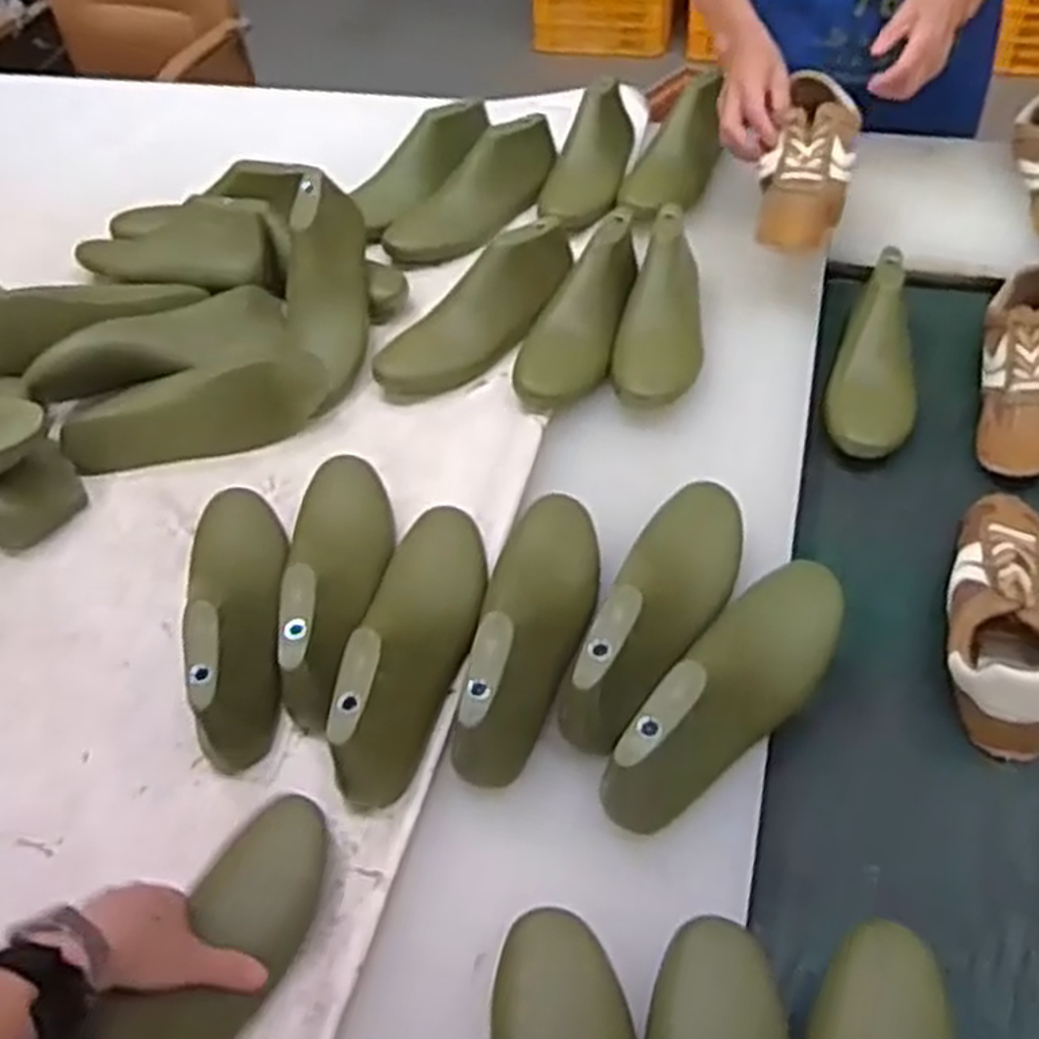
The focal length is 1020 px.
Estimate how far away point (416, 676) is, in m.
0.74
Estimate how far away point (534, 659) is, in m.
0.74
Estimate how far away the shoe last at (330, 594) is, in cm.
82.8
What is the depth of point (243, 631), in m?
0.77
